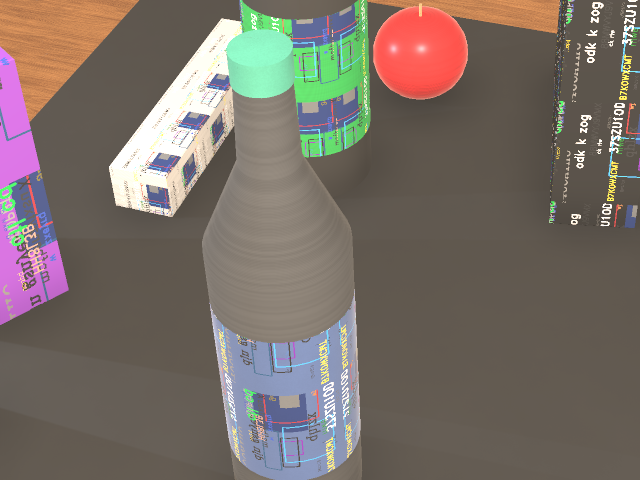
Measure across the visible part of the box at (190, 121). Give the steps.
True span ~ 5.7 cm
Edges: (159, 100), (221, 142)
Span in pixels = sqrt((221 - 159)**2 + (142 - 100)**2) = 75 px
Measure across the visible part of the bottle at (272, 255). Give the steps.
True span ~ 7.4 cm
Edges: (204, 259), (352, 252)
Span in pixels = sqrt((352 - 204)**2 + (259 - 252)**2) = 148 px
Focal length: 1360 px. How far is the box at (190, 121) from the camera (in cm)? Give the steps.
Distance = focal length * true span / span in pixels = 1360 * 5.7 / 75 = 103.4 cm
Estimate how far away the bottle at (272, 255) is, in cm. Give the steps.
Distance = focal length * true span / span in pixels = 1360 * 7.4 / 148 = 68.0 cm
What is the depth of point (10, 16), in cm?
282.4
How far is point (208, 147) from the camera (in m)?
1.028
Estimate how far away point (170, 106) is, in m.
1.029
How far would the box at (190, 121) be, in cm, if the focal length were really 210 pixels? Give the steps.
Distance = focal length * true span / span in pixels = 210 * 5.7 / 75 = 16.0 cm
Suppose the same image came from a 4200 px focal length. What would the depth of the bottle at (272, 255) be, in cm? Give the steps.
Distance = focal length * true span / span in pixels = 4200 * 7.4 / 148 = 210.0 cm
